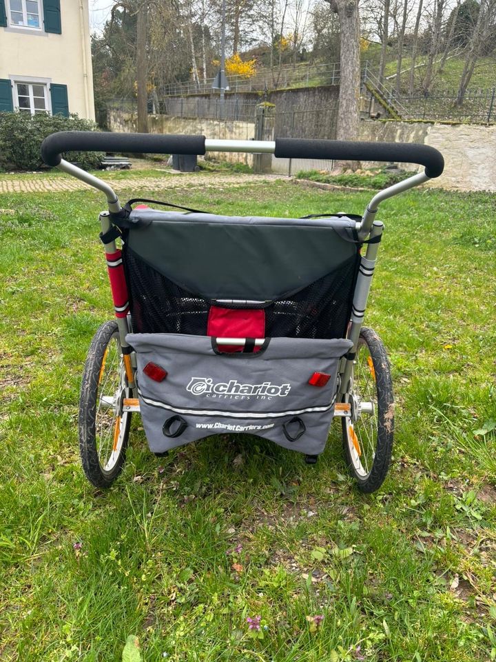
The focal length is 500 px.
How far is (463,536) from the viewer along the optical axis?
6.80ft

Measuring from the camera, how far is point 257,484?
2.34m

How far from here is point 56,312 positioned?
424 centimetres

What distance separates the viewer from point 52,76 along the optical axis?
18703mm

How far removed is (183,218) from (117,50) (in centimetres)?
4231

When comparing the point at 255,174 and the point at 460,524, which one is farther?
the point at 255,174

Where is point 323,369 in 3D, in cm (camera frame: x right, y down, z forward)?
(29, 15, 194)

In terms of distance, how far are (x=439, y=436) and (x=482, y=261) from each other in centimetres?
394

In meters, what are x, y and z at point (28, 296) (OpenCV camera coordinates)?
(-1.96, -0.30, 4.48)

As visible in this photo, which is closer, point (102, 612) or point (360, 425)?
point (102, 612)

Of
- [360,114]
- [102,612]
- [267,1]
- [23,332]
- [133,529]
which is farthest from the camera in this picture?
[267,1]

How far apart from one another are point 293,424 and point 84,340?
7.33 ft

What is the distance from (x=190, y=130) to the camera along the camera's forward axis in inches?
1081

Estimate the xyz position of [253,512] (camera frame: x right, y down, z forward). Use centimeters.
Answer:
(3, 79, 220)

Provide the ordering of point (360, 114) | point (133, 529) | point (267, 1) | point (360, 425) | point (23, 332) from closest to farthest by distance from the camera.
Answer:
point (133, 529) → point (360, 425) → point (23, 332) → point (360, 114) → point (267, 1)

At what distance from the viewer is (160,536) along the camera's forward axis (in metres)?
2.01

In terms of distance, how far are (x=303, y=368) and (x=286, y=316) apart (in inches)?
8.6

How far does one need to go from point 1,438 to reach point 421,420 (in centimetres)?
228

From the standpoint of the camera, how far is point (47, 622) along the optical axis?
1654mm

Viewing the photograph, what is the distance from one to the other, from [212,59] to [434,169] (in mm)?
46671

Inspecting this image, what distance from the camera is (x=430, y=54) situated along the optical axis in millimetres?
20844

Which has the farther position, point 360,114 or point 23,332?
point 360,114

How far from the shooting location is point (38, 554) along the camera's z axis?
6.31ft
